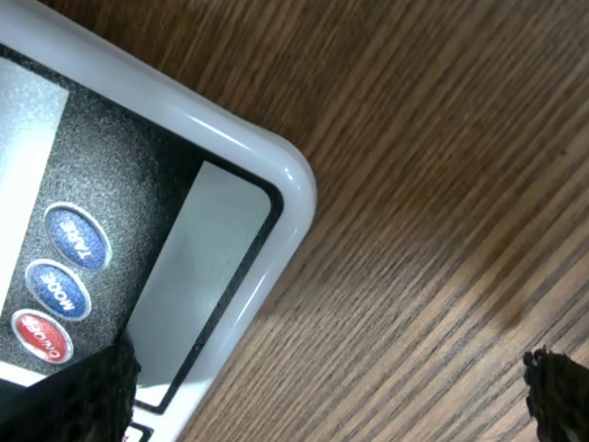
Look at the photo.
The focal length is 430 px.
Q: The scale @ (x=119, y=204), relative to the gripper: left side or right side?
A: left
Q: Let me know the depth of the scale. Give it in inches.
A: ~3.1 inches
Q: gripper cam: up or down to line up with the scale?
A: up
